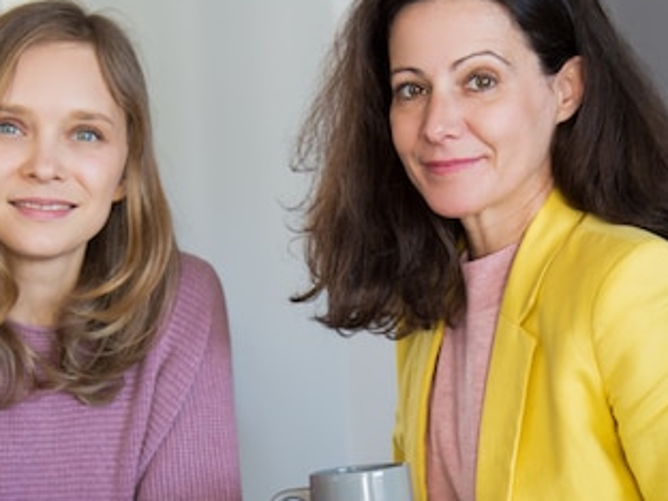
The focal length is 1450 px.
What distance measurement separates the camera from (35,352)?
4.85 ft

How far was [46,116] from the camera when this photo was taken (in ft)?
4.95

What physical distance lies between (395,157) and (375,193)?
4 centimetres

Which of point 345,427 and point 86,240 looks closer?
point 86,240

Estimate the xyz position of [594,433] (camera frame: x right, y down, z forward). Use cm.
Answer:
(21, 15, 118)

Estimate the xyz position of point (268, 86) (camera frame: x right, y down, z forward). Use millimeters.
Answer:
(-130, -326, 2897)

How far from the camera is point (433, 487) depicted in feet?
4.51

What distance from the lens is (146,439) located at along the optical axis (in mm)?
1454

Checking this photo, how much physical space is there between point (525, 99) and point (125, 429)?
1.69 feet

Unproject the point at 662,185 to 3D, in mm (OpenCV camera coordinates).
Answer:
(311, -61, 1386)

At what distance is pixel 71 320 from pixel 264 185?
57.1 inches

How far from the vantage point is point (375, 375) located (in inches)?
102

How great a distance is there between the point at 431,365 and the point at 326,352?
1279 mm

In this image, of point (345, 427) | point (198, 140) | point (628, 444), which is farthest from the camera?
point (198, 140)

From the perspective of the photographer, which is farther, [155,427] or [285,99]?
[285,99]

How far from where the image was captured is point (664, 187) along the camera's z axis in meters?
1.39

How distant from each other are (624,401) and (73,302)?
2.05ft

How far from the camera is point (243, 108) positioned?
300cm

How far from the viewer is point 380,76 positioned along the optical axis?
149 cm

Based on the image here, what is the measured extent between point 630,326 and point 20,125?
0.69m

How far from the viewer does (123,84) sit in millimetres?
1556

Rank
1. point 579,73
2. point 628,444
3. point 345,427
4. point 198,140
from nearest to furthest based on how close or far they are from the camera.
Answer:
1. point 628,444
2. point 579,73
3. point 345,427
4. point 198,140
